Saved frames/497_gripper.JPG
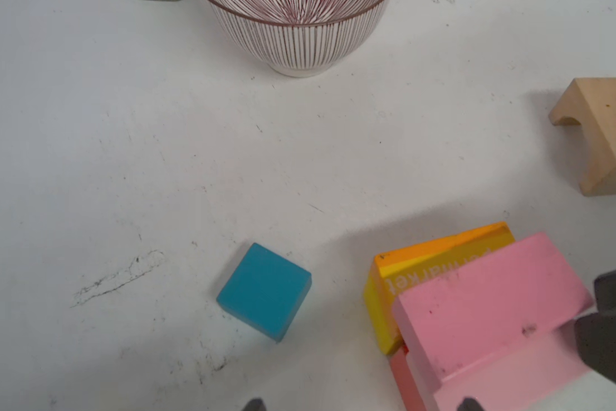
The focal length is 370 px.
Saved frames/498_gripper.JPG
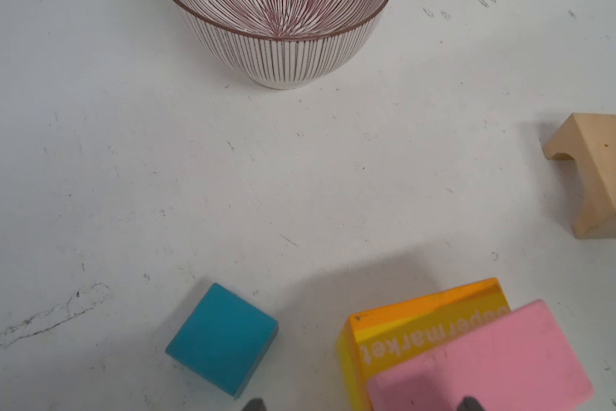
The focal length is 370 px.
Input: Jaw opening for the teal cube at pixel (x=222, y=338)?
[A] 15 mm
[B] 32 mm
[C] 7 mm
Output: B
